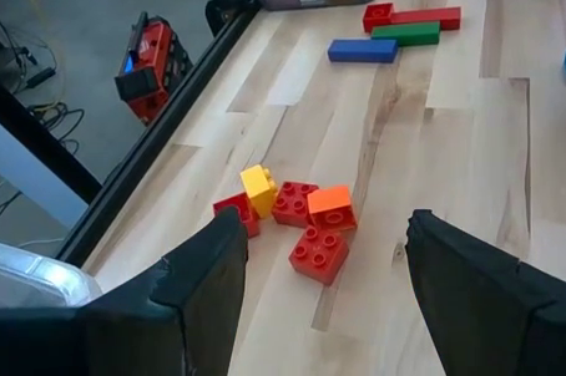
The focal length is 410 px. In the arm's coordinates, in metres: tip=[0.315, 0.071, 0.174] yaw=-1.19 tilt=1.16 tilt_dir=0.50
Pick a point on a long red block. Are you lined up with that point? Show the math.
Long red block: pixel (319, 253)
Going straight down, the gripper lands: below the image
Offset right in the image ~ -0.033 m
Offset up in the image ~ 0.092 m
Image right, in the arm's axes = (cos(yaw), sin(yaw)) = (cos(-1.19), sin(-1.19)) = (0.372, -0.928)
Image up, in the arm's axes = (-sin(yaw), cos(yaw)) = (0.928, 0.372)
Move = offset right * image right + offset up * image up = -0.033 * (0.372, -0.928) + 0.092 * (0.928, 0.372) = (0.073, 0.065) m
Target = tip + move = (0.315, 0.071) + (0.073, 0.065) = (0.388, 0.136) m
Length of the move = sqrt(0.073**2 + 0.065**2) = 0.098 m
Lined up (within 0.02 m)? 0.098 >= 0.02, so no
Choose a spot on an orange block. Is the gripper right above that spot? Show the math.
Orange block: pixel (330, 209)
Going straight down, the gripper lands: below the image
Offset right in the image ~ -0.022 m
Offset up in the image ~ 0.123 m
Image right, in the arm's axes = (cos(yaw), sin(yaw)) = (cos(-1.19), sin(-1.19)) = (0.372, -0.928)
Image up, in the arm's axes = (-sin(yaw), cos(yaw)) = (0.928, 0.372)
Move = offset right * image right + offset up * image up = -0.022 * (0.372, -0.928) + 0.123 * (0.928, 0.372) = (0.106, 0.066) m
Target = tip + move = (0.315, 0.071) + (0.106, 0.066) = (0.421, 0.137) m
Length of the move = sqrt(0.106**2 + 0.066**2) = 0.125 m
Lined up (within 0.02 m)? 0.125 >= 0.02, so no
